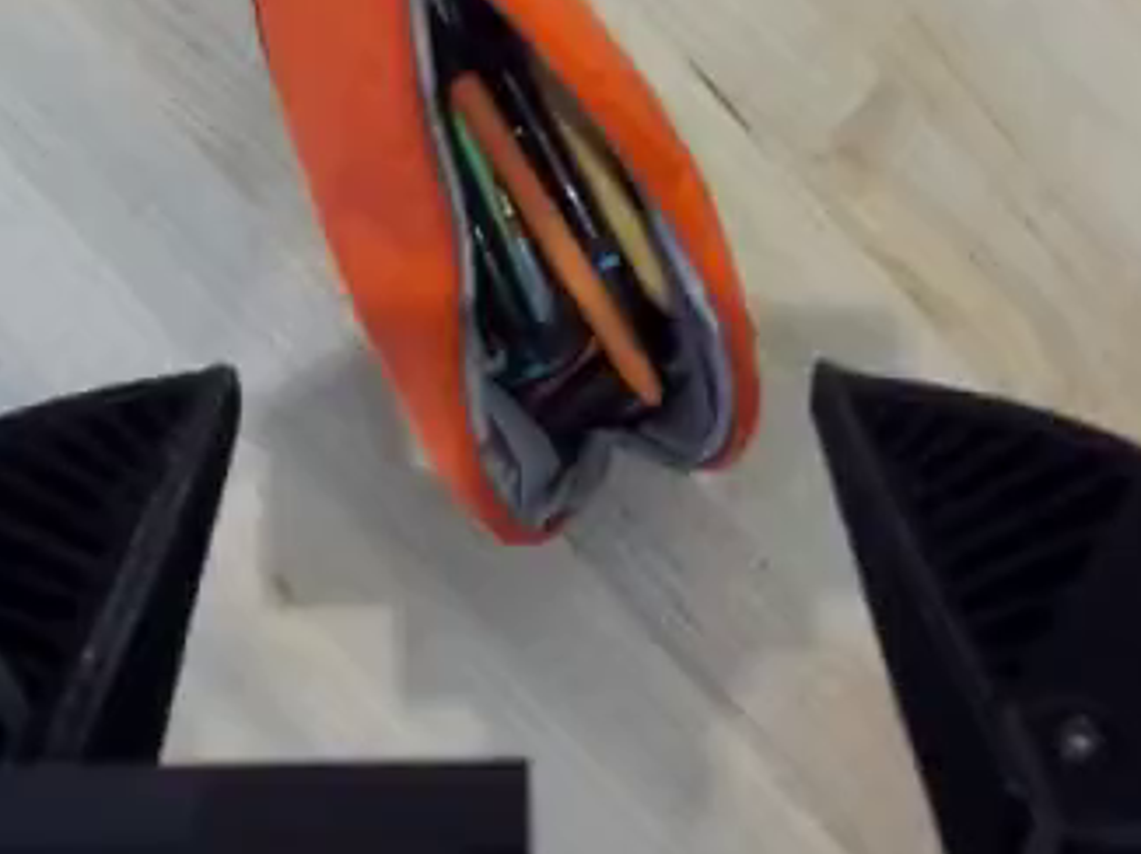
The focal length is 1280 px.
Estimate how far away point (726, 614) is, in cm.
41.6
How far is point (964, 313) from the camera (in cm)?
42.1
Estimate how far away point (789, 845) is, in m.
0.42
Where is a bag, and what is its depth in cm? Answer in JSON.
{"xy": [512, 201], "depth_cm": 37.7}
